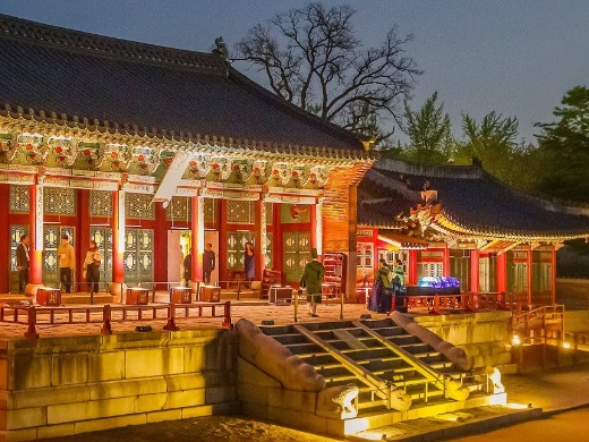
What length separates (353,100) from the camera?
2143 inches

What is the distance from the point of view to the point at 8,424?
14750 mm

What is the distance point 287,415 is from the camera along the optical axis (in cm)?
1694

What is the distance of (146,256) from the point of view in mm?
26290

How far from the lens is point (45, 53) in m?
26.2

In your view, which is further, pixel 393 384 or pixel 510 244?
pixel 510 244

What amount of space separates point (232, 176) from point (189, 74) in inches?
202

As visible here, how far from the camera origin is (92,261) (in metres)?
23.6

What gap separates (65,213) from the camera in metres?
24.2

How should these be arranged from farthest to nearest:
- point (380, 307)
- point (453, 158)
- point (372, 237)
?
point (453, 158)
point (372, 237)
point (380, 307)

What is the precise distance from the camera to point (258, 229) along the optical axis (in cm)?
2739

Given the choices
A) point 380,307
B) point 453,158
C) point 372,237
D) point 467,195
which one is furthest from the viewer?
point 453,158

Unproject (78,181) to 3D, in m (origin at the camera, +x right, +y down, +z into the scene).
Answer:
(-5.41, -0.98, 22.94)

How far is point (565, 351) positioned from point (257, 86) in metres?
12.9

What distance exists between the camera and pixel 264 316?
21.6 meters

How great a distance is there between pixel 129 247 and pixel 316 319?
7126 mm

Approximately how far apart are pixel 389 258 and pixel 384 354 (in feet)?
40.5

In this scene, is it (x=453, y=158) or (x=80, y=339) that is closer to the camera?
(x=80, y=339)

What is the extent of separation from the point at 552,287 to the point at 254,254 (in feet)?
45.1

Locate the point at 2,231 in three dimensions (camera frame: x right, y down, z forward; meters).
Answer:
(-7.30, 0.27, 22.82)

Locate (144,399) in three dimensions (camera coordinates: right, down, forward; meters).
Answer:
(-2.72, 3.23, 16.61)

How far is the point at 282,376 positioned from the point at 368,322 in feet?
13.4

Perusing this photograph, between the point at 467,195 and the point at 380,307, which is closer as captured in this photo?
the point at 380,307
